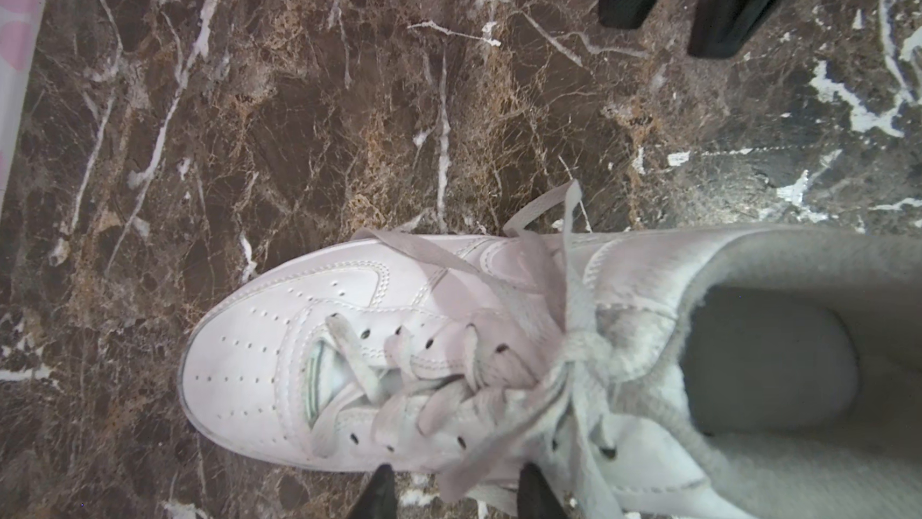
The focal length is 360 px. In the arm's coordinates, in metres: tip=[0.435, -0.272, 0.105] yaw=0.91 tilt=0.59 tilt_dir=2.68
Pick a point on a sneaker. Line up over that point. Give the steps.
Sneaker: pixel (502, 331)
Where the gripper would land: (456, 474)
Gap right in the picture: about 0.014 m
Gap up in the picture: about 0.037 m
Picture right, in the arm's axes = (cos(yaw), sin(yaw)) = (cos(0.91), sin(0.91)) = (0.614, 0.790)
Picture up, in the arm's axes = (-sin(yaw), cos(yaw)) = (-0.790, 0.614)
Move = gap right * picture right + gap up * picture up = 0.014 * (0.614, 0.790) + 0.037 * (-0.790, 0.614) = (-0.021, 0.034) m
Target = tip + move = (0.435, -0.272) + (-0.021, 0.034) = (0.414, -0.238) m
Distance to move = sqrt((-0.021)^2 + 0.034^2) = 0.040 m
Lined up already (within 0.02 m)? 0.040 >= 0.02, so no
